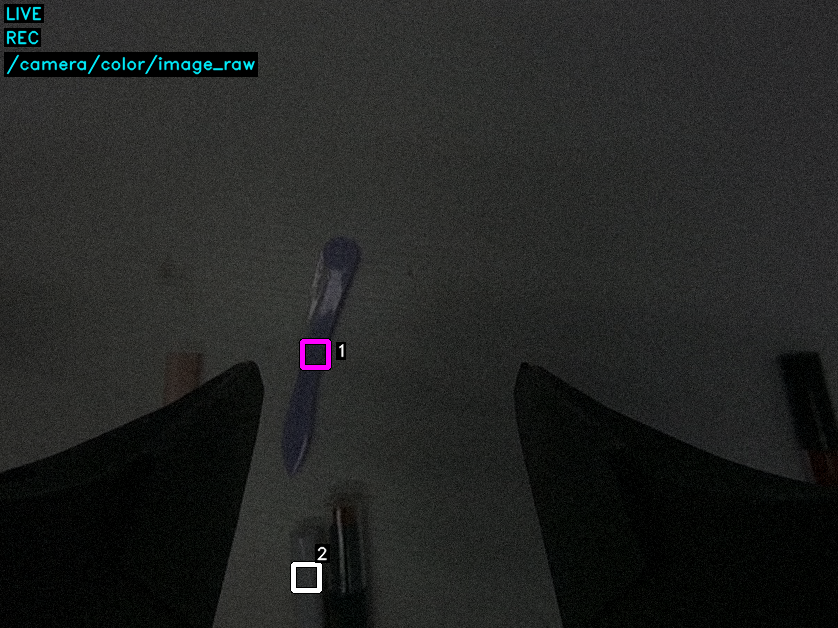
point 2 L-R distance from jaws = 1.3 inches to the left
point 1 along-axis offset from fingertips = 2.3 inches
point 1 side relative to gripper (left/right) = left
